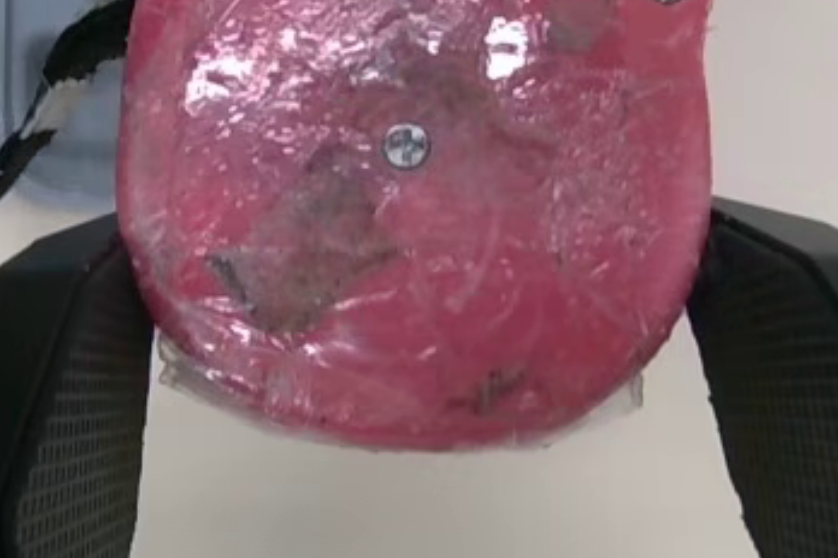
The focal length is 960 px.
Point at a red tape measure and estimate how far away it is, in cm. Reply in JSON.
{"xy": [417, 183], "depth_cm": 9.0}
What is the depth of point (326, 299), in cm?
9.0
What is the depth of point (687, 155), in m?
0.09
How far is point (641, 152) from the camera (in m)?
0.09
